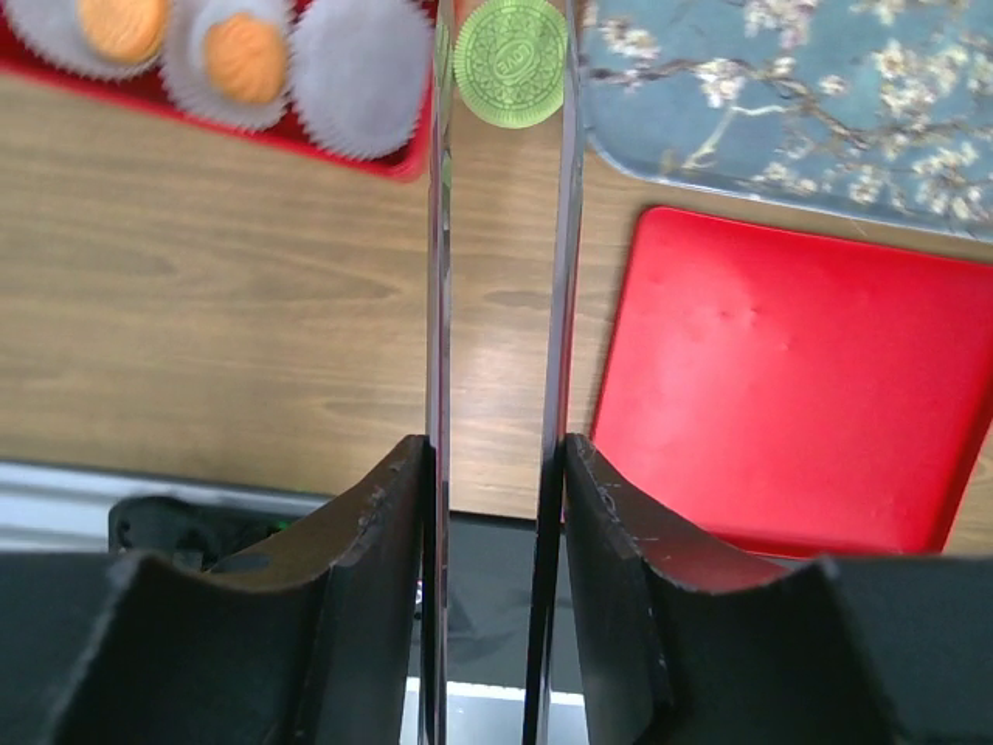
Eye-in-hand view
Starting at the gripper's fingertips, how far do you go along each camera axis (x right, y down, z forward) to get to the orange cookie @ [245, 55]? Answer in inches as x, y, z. (-4.8, -6.9, 5.7)
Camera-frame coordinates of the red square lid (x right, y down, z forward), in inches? (7.2, 0.4, 14.7)
